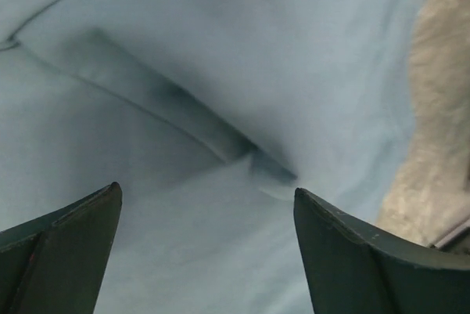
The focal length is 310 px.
the fabric at [215, 90] distance (gripper tips) (centimeters):
6.1
